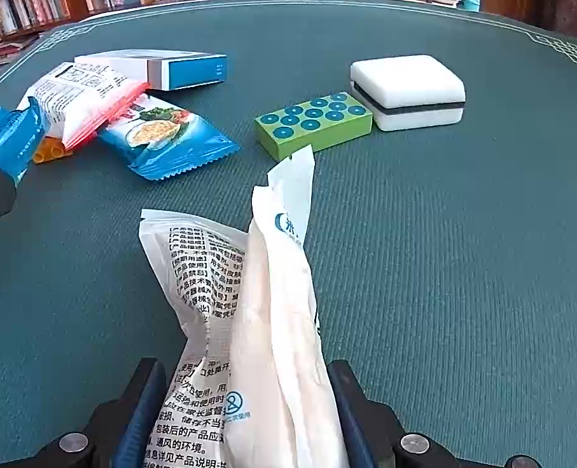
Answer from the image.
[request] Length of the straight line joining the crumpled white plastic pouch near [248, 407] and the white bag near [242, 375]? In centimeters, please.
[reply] About 0.8cm.
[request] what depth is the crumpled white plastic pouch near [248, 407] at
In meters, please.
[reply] Somewhere near 0.080m.
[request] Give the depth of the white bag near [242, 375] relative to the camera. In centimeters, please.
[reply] Looks like 8.6cm.
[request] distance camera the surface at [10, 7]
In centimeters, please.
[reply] Close to 135.5cm.
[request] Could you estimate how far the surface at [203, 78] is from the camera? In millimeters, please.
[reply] Close to 247mm.
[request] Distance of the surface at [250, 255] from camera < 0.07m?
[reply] No
